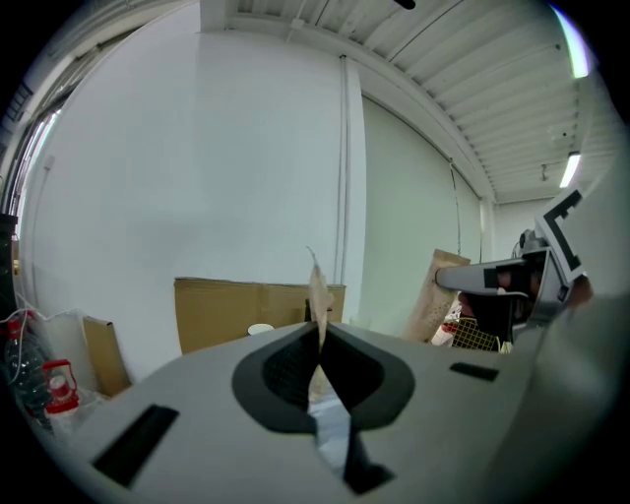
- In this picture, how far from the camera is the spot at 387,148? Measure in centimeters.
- That's 96.4 centimeters.
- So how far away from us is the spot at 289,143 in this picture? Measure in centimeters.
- About 52.6 centimeters.
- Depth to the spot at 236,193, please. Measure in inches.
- The depth is 18.1 inches.
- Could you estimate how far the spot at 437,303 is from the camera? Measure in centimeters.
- About 15.4 centimeters.
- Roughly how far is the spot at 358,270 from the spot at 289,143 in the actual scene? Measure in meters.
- About 0.602 meters, straight-line.
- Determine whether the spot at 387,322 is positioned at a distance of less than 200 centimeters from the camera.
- Yep.
